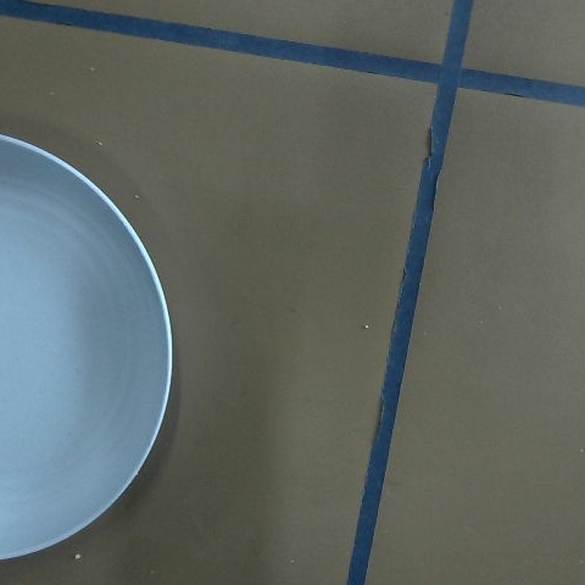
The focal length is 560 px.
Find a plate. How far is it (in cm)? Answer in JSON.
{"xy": [50, 329], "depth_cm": 31.4}
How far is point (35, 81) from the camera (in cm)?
30.9
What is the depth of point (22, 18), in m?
0.31
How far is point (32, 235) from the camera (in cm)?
30.9
